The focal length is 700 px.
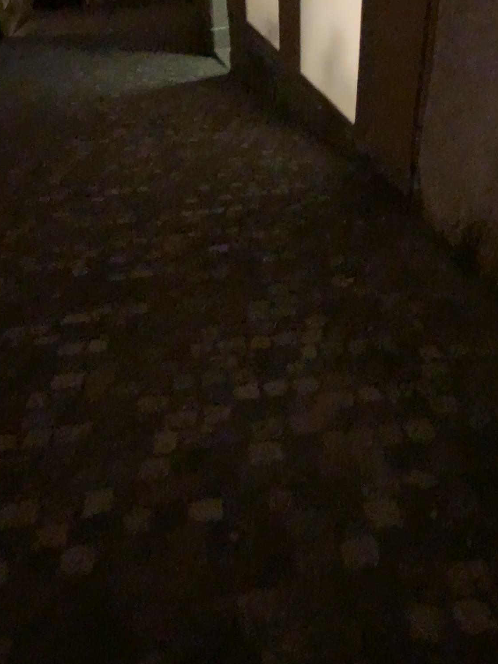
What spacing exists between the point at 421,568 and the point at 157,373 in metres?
1.11

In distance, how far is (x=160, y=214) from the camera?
3.68 m

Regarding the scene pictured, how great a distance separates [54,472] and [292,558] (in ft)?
2.34

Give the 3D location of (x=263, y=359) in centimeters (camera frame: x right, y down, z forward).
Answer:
(5, 9, 234)

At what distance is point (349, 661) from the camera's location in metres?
1.35

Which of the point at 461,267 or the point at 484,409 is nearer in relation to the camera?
the point at 484,409

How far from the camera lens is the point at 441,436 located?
192 centimetres

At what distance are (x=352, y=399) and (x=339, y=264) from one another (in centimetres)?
100

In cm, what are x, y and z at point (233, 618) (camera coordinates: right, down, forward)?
(-3, 60, 146)

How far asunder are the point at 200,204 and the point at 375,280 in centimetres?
131

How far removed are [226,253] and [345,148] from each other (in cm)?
166

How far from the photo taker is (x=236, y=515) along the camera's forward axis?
1705 millimetres

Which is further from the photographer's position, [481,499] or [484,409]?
[484,409]

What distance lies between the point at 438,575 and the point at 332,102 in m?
3.81

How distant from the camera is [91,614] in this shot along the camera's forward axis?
1485 mm

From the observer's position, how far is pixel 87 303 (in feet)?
9.22

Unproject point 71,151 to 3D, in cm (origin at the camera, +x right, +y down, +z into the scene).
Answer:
(-122, -124, 492)

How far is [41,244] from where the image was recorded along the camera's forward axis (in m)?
3.43

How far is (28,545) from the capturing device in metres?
1.68

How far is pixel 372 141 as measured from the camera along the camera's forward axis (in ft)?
12.8

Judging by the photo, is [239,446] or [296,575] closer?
[296,575]

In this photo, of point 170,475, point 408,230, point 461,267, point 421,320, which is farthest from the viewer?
point 408,230

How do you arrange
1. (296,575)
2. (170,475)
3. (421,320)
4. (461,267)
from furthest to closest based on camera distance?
(461,267) → (421,320) → (170,475) → (296,575)
